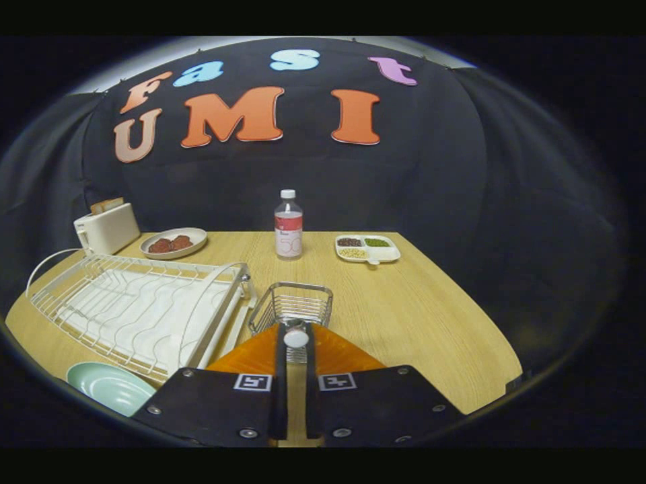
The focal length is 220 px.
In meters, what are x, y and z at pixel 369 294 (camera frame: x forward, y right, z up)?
(0.389, 0.087, -0.108)

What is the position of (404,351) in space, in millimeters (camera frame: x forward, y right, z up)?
(257, 121, -170)

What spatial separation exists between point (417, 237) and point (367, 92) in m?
0.61

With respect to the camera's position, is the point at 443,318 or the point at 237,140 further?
the point at 237,140

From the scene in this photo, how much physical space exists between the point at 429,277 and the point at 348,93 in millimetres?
651

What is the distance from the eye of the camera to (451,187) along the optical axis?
0.70 meters

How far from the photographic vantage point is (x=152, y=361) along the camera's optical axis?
179 mm

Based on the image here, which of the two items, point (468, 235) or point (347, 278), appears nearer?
point (347, 278)

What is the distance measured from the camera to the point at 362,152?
24.93 inches

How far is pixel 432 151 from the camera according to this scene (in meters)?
0.66

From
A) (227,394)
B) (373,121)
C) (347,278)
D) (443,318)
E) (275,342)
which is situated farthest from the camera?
(373,121)

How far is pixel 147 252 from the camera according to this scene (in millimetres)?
423

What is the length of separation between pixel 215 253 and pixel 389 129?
26.89 inches

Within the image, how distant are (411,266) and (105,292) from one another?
69.1cm

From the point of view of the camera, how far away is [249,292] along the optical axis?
1.108 feet

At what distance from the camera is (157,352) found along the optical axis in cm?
19.7

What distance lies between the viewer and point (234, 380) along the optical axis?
62 mm

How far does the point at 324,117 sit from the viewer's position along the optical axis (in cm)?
57.6

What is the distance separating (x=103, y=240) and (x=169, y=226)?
0.863 ft

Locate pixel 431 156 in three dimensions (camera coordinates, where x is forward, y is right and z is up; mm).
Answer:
(663, 395, 344)

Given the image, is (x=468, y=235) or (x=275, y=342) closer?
(x=275, y=342)

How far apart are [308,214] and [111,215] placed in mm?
609

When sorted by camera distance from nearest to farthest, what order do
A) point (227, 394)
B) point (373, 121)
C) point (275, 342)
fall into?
point (227, 394) → point (275, 342) → point (373, 121)
